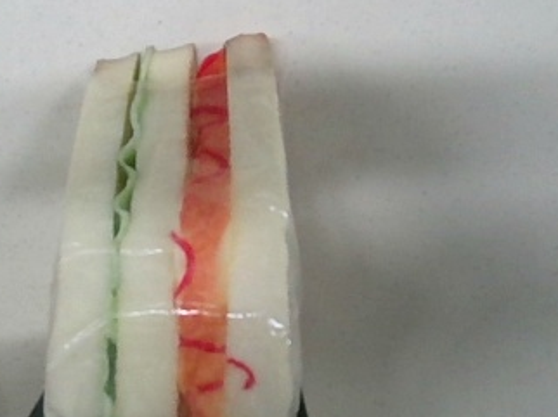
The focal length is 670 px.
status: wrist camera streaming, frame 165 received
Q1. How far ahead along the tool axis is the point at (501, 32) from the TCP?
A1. 31 millimetres

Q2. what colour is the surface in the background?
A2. It's off-white to light grey.

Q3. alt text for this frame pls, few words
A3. Plastic-wrapped sandwich on a pale surface

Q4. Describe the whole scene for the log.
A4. A sandwich in clear wrap takes up the left and middle of the view, with its layers running roughly up and down the image. It has three slices of white bread with a wavy green layer in one gap and an orange-red filling in the other. The background is a plain pale surface with soft shadows, and small dark bits show at the bottom edge.

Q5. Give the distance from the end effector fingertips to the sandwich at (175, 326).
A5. 50 millimetres

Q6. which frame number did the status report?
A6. It reported frame 165.

